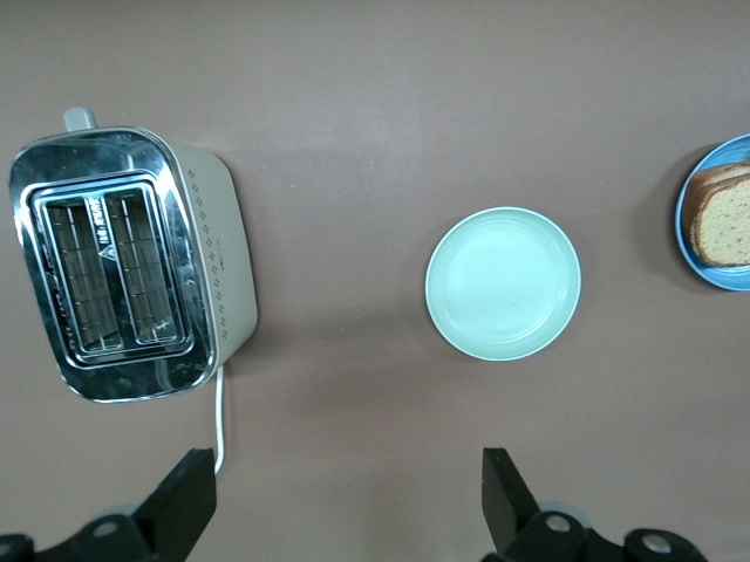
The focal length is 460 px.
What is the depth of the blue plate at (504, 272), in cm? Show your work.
Physical span ≈ 20.0 cm
Opposite edges: (425, 283), (580, 283)
Span in pixels = 580 - 425 = 155 px
Depth = focal length · physical span / span in pixels = 460 · 20.0 / 155 = 59.4 cm
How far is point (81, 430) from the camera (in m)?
0.62
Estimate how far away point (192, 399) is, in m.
0.62
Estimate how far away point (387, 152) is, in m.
0.57
